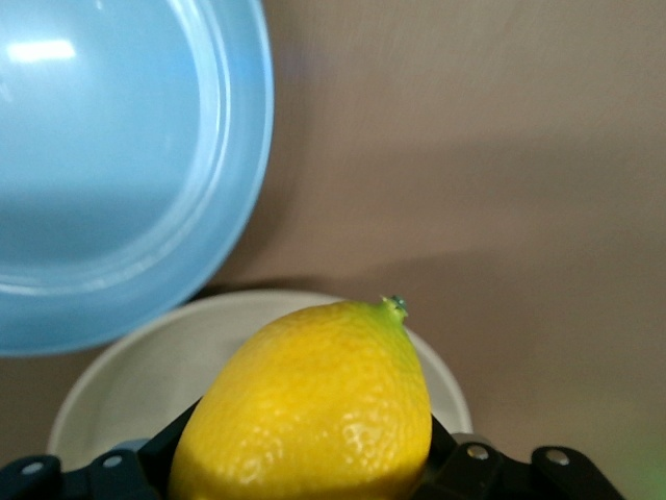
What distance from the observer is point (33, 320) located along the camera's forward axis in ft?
0.485

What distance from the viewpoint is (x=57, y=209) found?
15.0 cm

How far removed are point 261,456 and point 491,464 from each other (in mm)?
56

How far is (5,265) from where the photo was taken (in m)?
0.152

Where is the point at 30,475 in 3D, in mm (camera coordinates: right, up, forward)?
(-74, -54, 97)

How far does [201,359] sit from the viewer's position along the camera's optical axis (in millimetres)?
172

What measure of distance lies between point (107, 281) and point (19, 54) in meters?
0.082

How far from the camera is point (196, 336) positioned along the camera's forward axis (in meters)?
0.167

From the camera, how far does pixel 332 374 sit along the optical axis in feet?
0.322

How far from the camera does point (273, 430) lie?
92mm

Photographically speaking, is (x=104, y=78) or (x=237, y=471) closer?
(x=237, y=471)

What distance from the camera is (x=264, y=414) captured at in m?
0.094

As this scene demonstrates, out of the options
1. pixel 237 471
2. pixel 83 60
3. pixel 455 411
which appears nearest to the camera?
pixel 237 471

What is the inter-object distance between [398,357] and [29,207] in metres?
0.144

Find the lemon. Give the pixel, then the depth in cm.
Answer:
[313,406], 9.4 cm

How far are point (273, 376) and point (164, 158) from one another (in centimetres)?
9.5

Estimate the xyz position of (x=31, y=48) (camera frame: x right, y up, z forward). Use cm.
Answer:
(-10.2, 6.8, 13.4)

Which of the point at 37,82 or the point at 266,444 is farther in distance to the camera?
the point at 37,82

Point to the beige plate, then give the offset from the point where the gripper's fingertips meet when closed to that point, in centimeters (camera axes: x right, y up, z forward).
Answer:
(126, 386), offset (-7.9, 0.2, 0.8)
